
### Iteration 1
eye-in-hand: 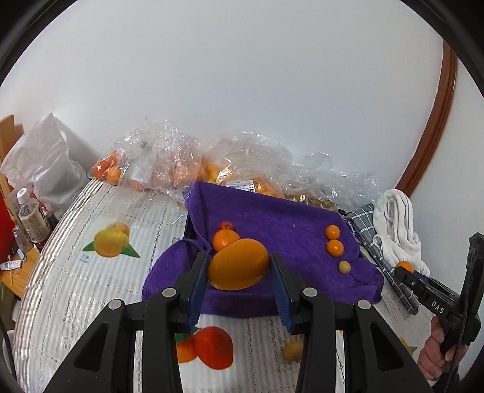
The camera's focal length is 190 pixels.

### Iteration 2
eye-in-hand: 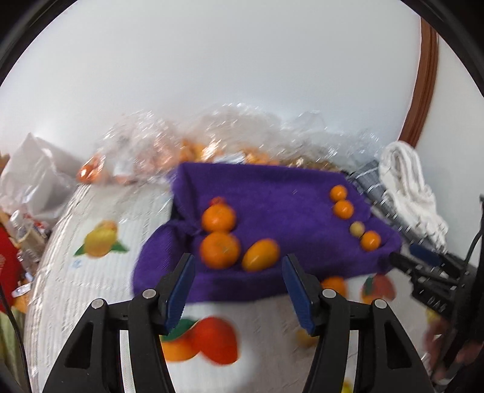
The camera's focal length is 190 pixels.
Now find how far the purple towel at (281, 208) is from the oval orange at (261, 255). 11.9 centimetres
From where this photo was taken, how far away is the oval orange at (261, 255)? 19.2 centimetres
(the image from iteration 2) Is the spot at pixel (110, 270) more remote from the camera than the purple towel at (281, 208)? No
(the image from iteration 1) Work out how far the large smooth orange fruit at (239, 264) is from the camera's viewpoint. 10.8 centimetres
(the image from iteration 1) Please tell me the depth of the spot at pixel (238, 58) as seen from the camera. 28.8 centimetres
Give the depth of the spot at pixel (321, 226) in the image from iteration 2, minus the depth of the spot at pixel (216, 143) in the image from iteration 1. -10.2 centimetres
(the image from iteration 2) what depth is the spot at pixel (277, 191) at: 32.3 centimetres
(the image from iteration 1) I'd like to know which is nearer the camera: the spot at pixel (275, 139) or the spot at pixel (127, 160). The spot at pixel (127, 160)
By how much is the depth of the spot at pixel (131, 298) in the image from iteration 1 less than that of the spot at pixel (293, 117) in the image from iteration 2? 16.4 centimetres
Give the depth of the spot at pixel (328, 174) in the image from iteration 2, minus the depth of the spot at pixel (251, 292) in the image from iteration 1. 12.4 centimetres
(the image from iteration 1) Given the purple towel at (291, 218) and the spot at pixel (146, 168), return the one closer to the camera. The spot at pixel (146, 168)
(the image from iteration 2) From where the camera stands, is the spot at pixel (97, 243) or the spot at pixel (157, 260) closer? The spot at pixel (157, 260)
